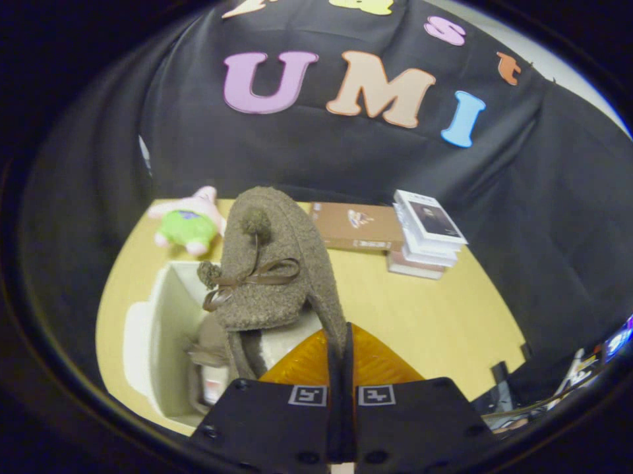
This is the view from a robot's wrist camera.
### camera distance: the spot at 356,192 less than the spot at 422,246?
No

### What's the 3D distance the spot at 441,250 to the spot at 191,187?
1.009 m

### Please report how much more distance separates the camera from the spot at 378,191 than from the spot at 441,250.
0.392 m

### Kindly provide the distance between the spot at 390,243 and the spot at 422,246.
0.093 m

